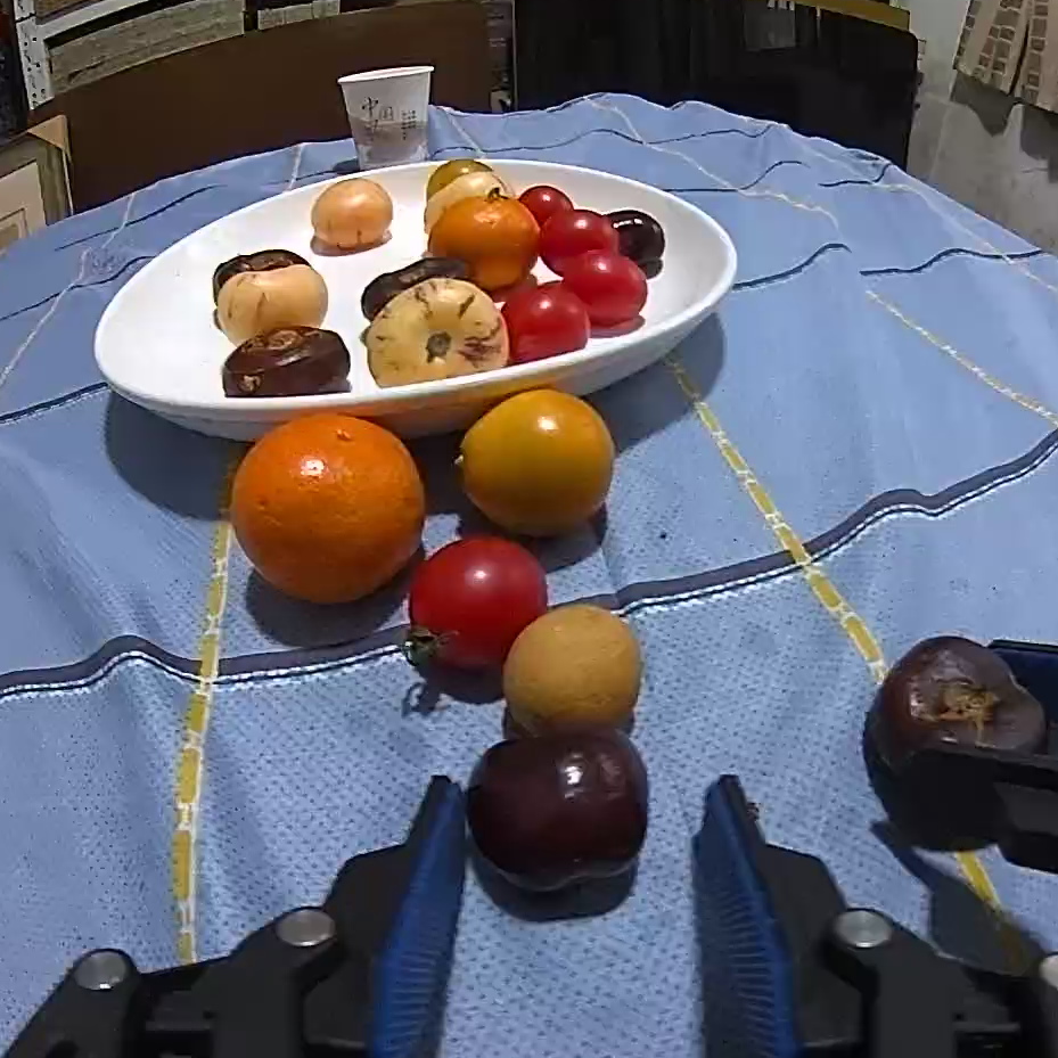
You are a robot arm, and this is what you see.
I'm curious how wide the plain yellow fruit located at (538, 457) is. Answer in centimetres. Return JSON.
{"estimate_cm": 3.8}
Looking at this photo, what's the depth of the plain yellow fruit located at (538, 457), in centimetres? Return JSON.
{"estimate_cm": 16.3}
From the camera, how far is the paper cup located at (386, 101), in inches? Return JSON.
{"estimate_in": 15.5}
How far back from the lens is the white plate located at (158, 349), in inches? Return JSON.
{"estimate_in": 8.7}
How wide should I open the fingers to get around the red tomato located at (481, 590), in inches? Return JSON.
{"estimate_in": 1.1}
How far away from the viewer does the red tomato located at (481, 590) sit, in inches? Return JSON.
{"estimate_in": 5.6}
